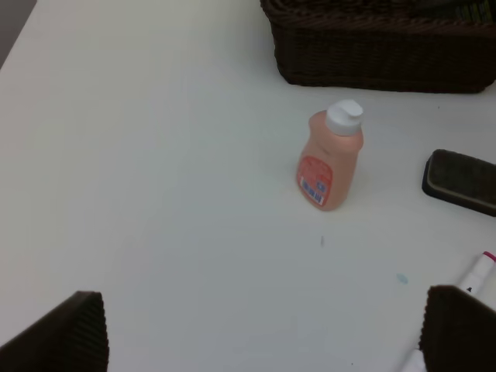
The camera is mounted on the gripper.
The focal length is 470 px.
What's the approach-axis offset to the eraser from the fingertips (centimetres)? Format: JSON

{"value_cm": 31.2}

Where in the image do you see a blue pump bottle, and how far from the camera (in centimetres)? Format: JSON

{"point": null, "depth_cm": null}

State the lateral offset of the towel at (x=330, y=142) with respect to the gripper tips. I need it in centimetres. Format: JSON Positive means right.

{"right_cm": null}

